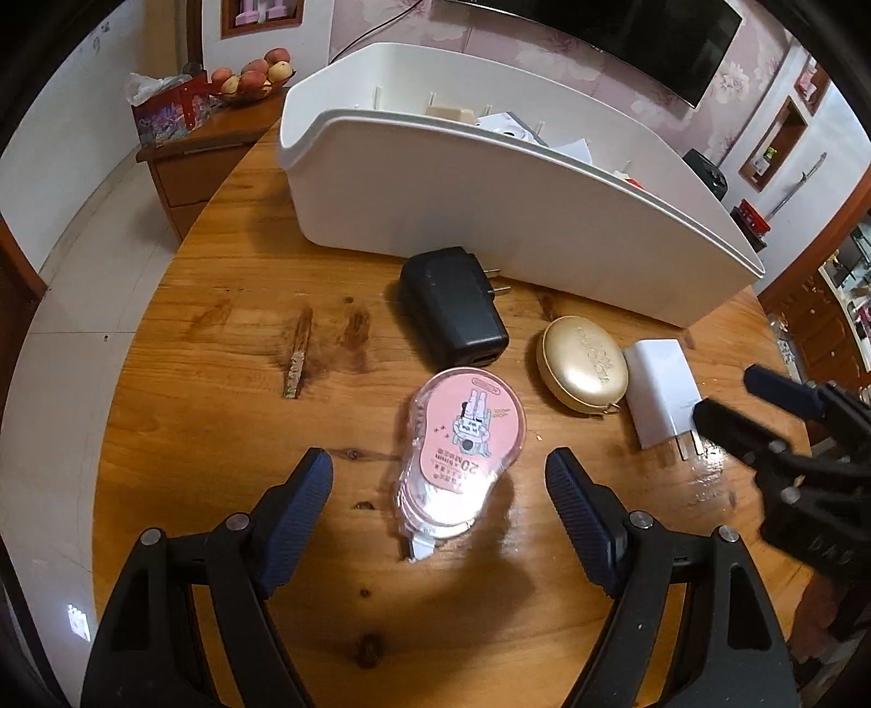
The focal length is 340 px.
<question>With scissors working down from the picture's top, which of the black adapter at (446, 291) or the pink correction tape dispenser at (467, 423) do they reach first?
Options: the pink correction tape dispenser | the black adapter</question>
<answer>the black adapter</answer>
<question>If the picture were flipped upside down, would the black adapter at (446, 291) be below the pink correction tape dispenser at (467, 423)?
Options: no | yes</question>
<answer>yes</answer>
